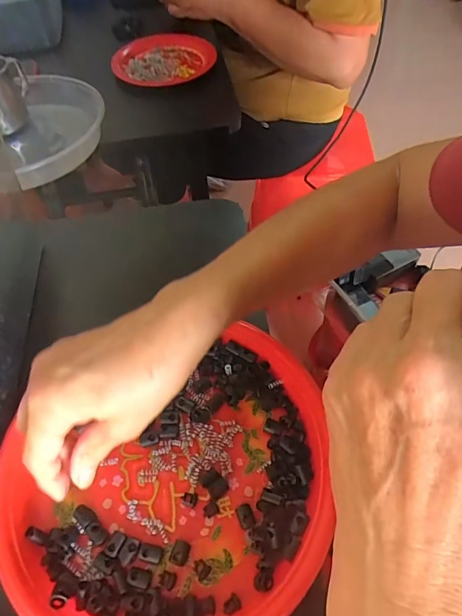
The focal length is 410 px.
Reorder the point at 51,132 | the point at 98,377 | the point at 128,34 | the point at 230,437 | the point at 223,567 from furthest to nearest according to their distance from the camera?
the point at 128,34 > the point at 51,132 > the point at 230,437 > the point at 223,567 > the point at 98,377

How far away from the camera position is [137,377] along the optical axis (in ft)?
0.721

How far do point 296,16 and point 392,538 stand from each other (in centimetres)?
68.7

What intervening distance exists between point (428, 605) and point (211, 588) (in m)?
0.184

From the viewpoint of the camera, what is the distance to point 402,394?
12.7cm

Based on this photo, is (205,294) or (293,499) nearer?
(205,294)

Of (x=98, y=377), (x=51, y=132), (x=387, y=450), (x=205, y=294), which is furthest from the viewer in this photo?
(x=51, y=132)

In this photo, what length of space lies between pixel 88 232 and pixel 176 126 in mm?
275

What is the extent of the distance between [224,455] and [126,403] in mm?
117

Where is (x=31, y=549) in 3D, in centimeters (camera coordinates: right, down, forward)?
(-13.4, 16.3, 27.4)

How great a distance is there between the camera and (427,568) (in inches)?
4.93

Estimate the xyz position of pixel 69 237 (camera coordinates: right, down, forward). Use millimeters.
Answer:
(-193, -84, 488)

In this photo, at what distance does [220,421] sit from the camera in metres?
0.328

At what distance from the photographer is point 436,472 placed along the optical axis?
0.408ft

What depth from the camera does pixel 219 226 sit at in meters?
0.471

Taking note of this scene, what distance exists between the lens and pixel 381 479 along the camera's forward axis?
0.441 feet

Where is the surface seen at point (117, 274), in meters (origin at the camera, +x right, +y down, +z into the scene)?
(-0.142, -0.042, 0.508)

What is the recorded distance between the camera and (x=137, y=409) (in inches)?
8.90

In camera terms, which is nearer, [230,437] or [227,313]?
[227,313]

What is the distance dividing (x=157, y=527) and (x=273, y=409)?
4.74 inches

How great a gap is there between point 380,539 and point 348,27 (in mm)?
671

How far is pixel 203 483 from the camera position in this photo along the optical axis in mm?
297
